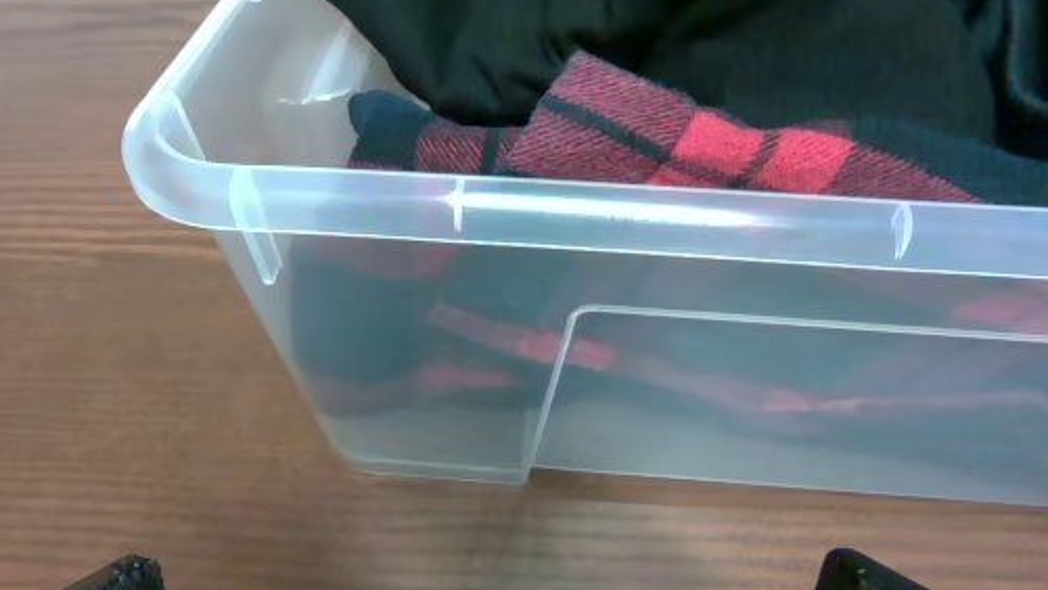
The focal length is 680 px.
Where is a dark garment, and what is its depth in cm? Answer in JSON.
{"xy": [791, 47], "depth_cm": 16.1}
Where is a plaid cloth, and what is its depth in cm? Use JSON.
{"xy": [457, 339], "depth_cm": 17.0}
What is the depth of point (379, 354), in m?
0.177
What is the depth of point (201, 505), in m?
0.233
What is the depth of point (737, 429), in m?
0.200
